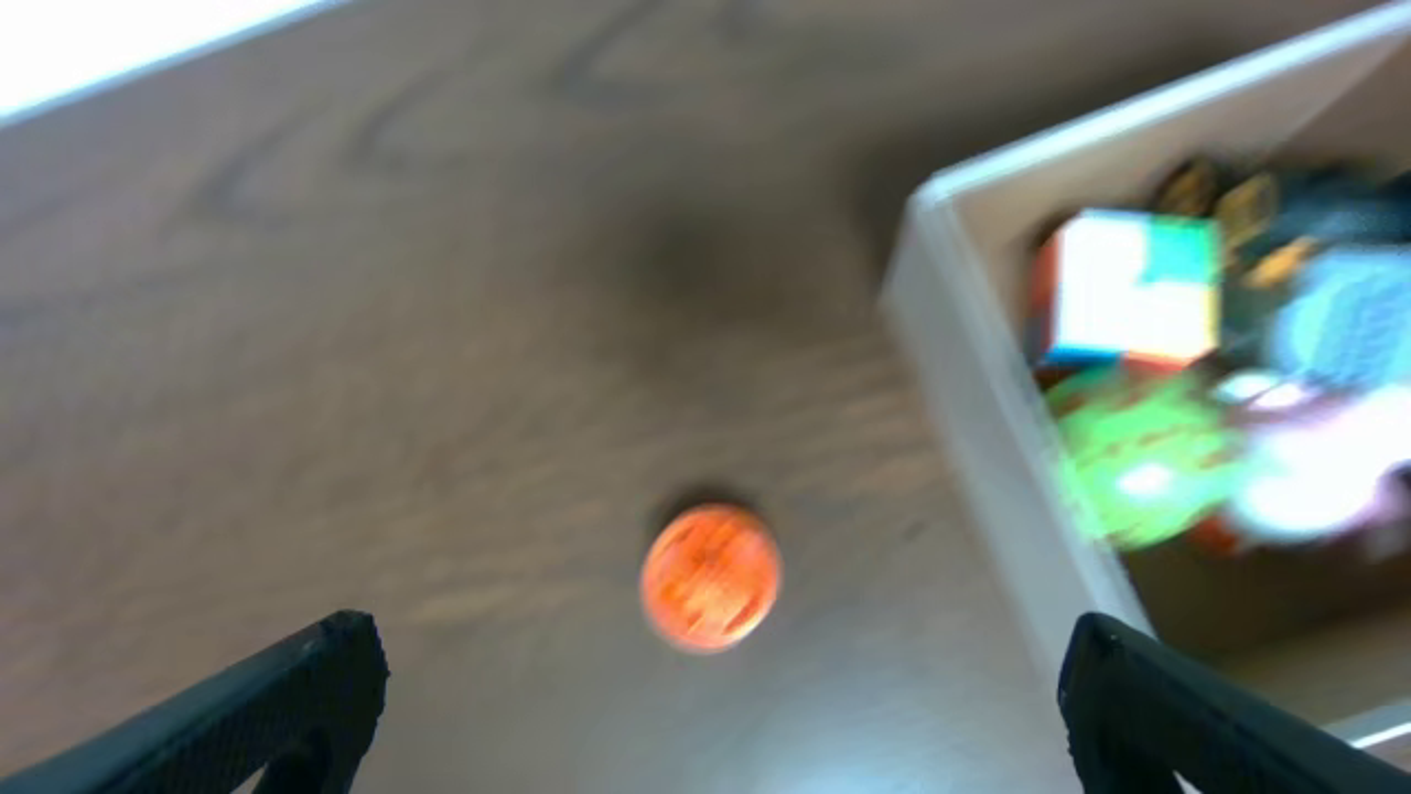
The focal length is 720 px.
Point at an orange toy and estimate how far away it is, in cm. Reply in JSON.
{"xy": [713, 572], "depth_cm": 28.2}
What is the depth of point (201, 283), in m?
0.367
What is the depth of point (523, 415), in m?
0.332
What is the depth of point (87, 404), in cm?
35.9
